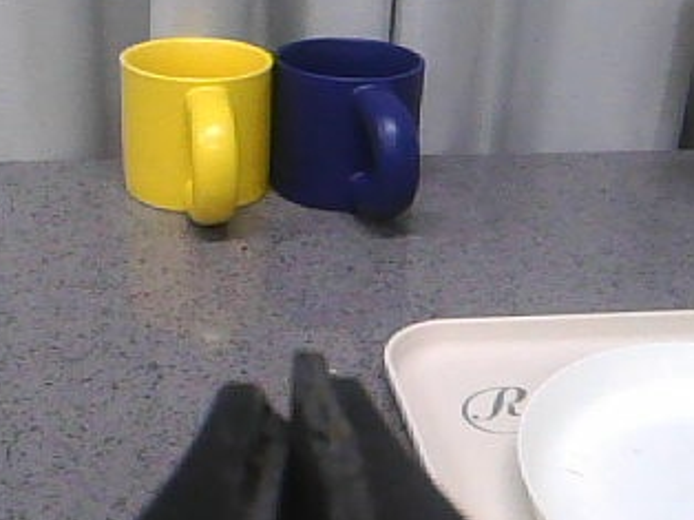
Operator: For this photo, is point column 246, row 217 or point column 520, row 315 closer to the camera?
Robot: Point column 520, row 315
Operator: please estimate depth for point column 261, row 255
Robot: 57.2 cm
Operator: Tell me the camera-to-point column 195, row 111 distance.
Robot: 57.4 cm
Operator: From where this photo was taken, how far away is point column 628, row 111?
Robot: 72.8 cm
